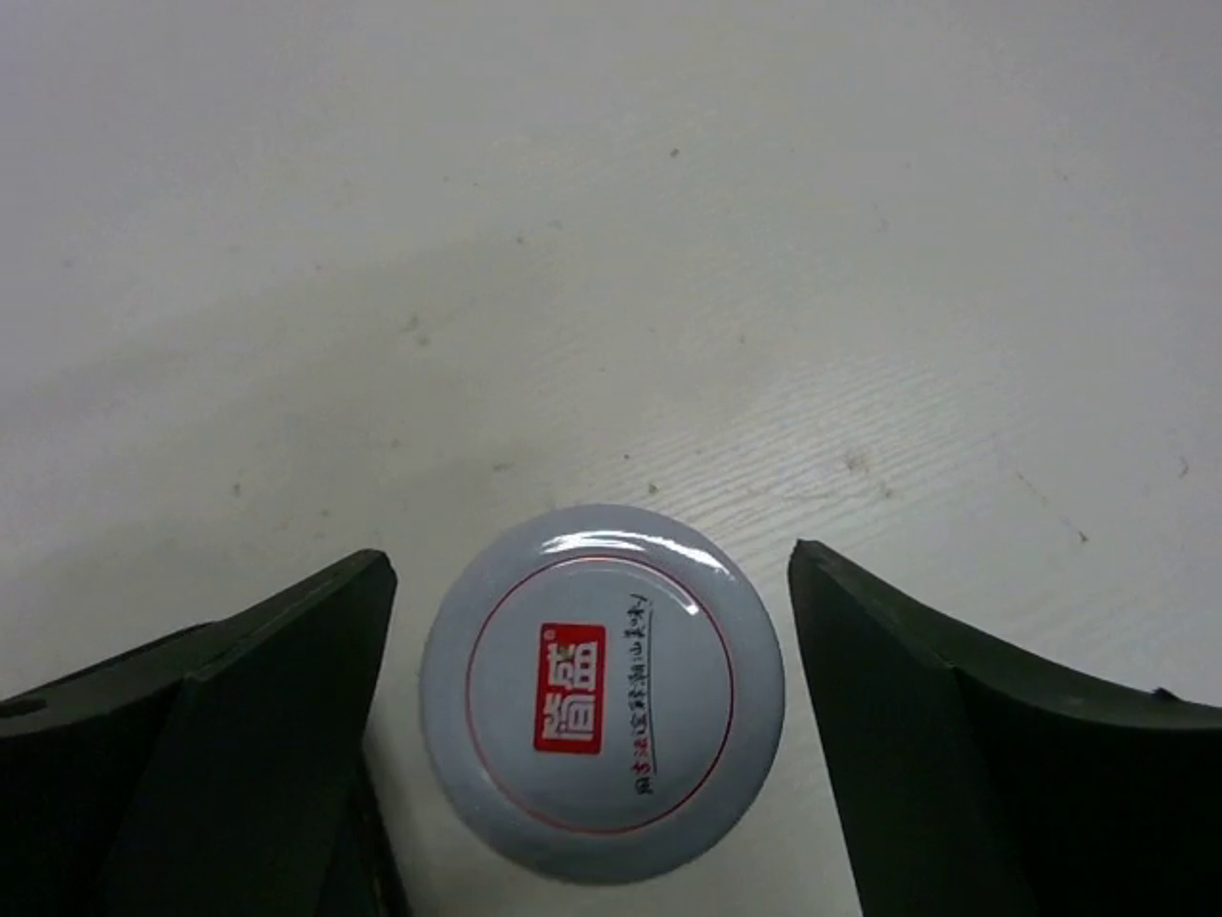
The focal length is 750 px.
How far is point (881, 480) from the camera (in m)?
0.228
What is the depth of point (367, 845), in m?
0.192
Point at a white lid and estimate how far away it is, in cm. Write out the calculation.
Pixel: (604, 679)
Opposite edges: (421, 694), (781, 694)
Span in the image = 781 - 421 = 360 px
Actual span ≈ 6.2 cm
Depth = focal length · actual span / span in the image = 750 · 6.2 / 360 = 12.9 cm
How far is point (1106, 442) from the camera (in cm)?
22.5
